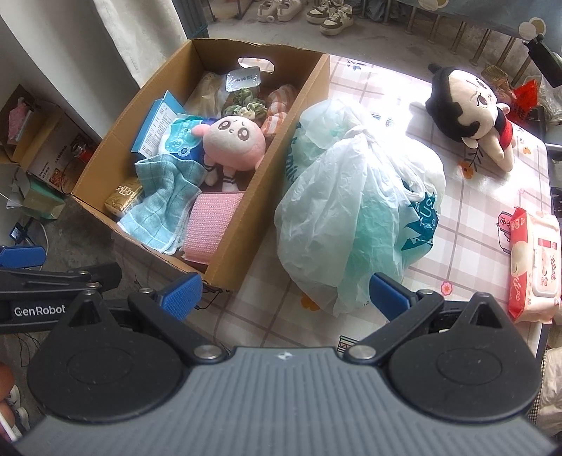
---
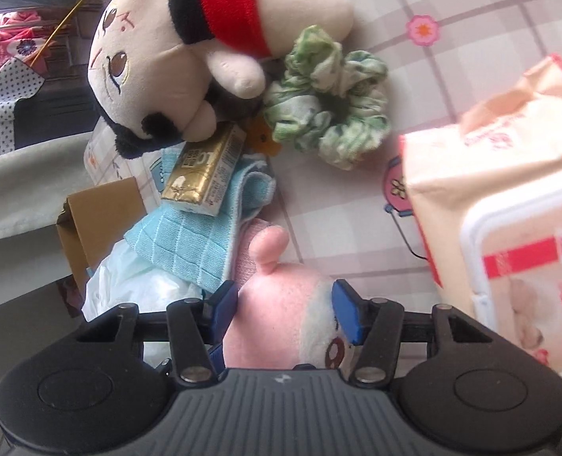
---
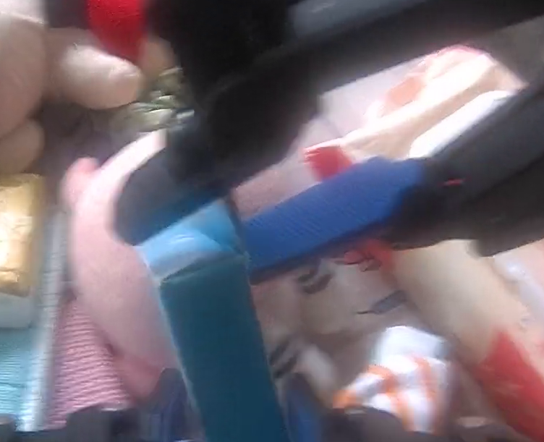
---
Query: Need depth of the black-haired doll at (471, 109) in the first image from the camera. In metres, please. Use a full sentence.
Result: The distance between the camera and the black-haired doll at (471, 109) in the first image comes out to 0.310 m.
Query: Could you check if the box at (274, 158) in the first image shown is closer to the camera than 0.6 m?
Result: Yes.
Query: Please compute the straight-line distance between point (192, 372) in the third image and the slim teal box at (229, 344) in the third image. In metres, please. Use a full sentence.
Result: Point (192, 372) in the third image and the slim teal box at (229, 344) in the third image sit about 0.010 m from each other.
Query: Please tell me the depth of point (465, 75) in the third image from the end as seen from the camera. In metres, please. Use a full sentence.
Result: The distance between the camera and point (465, 75) in the third image from the end comes out to 0.319 m.
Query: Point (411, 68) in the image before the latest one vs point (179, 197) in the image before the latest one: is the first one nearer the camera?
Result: Yes.
